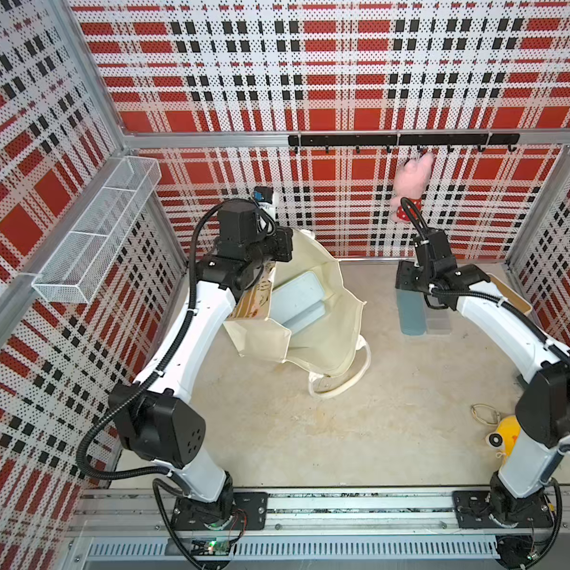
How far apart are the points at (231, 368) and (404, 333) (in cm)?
51.3
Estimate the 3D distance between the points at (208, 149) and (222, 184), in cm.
11.0
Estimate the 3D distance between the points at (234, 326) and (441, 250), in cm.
59.7
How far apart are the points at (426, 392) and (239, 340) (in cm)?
52.6
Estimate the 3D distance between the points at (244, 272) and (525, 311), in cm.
84.3
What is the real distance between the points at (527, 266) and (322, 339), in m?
0.77
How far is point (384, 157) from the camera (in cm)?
98.7
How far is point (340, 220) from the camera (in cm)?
117.3
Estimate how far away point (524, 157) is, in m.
0.98
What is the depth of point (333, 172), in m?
1.02
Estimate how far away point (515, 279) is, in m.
1.24
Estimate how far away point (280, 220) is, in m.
1.16
